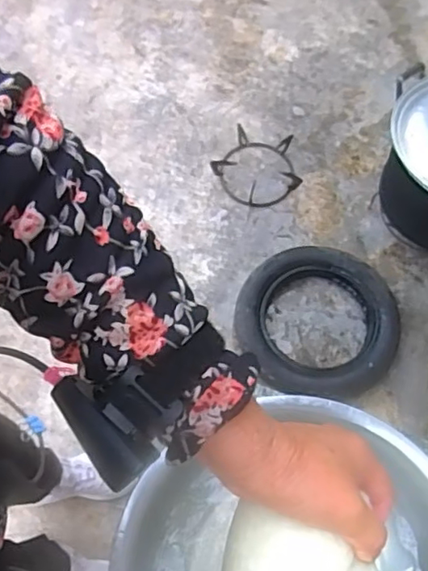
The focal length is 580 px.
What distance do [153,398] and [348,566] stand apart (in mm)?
150

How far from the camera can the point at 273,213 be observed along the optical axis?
1.463 m

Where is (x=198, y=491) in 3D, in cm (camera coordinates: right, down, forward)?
(-1.8, 25.2, 68.4)

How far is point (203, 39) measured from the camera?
1.724m

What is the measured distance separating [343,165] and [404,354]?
51.9 cm

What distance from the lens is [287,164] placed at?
1532 millimetres

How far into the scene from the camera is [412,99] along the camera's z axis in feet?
3.933

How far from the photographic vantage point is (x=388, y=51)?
1.712 m

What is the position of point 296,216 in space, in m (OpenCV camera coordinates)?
(0.207, -0.161, 1.466)

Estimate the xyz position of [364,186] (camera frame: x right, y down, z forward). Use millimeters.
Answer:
(382, -241, 1501)

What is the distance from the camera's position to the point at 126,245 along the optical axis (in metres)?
0.274

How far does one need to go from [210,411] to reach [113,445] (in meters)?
0.074

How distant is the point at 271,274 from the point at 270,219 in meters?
0.165

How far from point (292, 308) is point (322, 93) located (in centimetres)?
65.9

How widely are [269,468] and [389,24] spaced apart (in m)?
1.753

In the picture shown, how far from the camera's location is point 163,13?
1.765m

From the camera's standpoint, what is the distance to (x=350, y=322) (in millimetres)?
1337

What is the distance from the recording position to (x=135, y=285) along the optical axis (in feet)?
0.891
